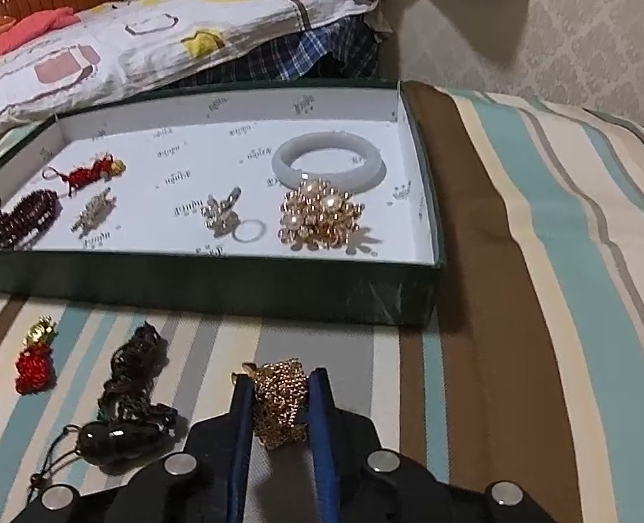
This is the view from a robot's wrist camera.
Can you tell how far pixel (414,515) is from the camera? 6.0 centimetres
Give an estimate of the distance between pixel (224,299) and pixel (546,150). 26.7 centimetres
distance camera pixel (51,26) 145.6 centimetres
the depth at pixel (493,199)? 22.4 centimetres
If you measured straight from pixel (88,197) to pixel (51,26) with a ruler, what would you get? 205.3 centimetres
